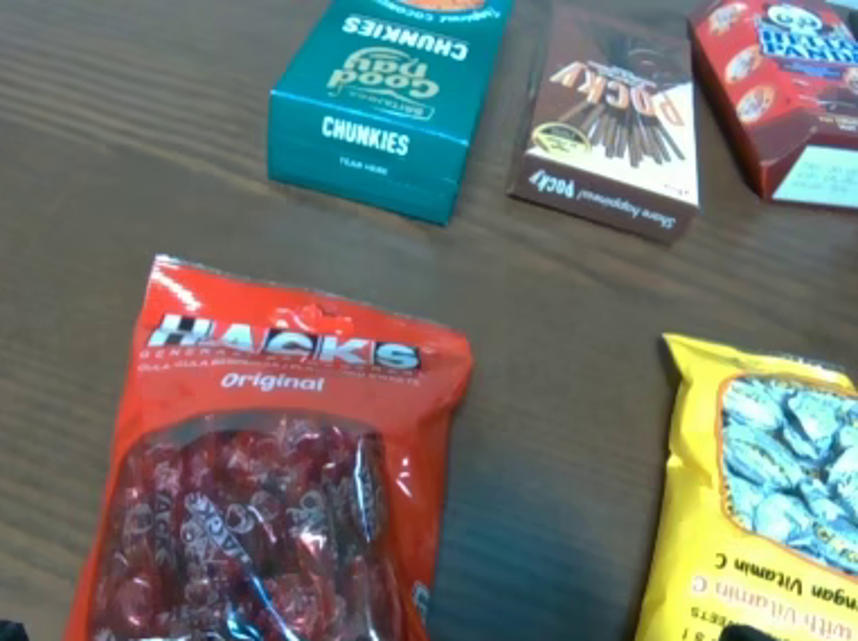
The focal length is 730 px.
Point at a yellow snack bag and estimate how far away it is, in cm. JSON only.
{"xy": [811, 549], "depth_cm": 20.7}
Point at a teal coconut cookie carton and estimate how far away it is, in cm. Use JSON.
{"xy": [374, 102], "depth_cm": 27.8}
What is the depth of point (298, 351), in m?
0.232
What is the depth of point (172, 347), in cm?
22.9
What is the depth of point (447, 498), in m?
0.230
